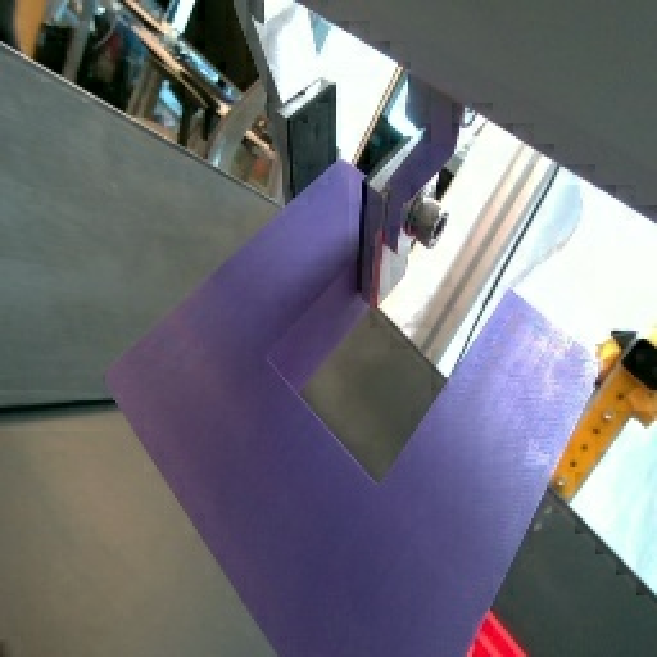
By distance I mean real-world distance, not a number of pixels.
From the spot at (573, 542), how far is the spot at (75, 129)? 582 millimetres
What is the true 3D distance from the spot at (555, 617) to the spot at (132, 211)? 539 millimetres
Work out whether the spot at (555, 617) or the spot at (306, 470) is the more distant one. the spot at (555, 617)
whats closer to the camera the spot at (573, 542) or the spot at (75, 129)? the spot at (75, 129)
